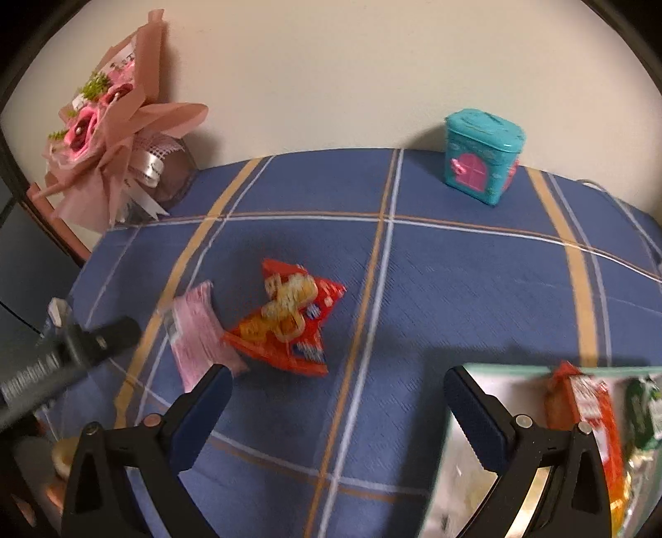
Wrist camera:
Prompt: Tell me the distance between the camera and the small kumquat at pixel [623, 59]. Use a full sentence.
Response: I'd need a view that shows the small kumquat, and this one doesn't.

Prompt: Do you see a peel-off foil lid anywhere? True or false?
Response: False.

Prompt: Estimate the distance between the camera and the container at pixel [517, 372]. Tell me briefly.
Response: Its depth is about 0.126 m.

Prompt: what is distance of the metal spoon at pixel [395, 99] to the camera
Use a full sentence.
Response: I'd need a view that shows the metal spoon, and this one doesn't.

